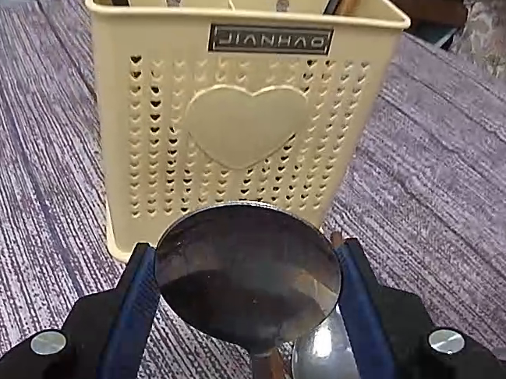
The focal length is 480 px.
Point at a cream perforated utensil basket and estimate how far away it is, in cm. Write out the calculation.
Pixel: (230, 89)
Endpoints: (99, 110), (380, 85)
Apparent size = sqrt((380 - 99)^2 + (110 - 85)^2) = 282 px
Actual size ≈ 12.9 cm
Depth = focal length * actual size / apparent size = 480 * 12.9 / 282 = 22.0 cm
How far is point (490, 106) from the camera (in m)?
0.48
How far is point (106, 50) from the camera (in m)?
0.18
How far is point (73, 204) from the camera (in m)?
0.29
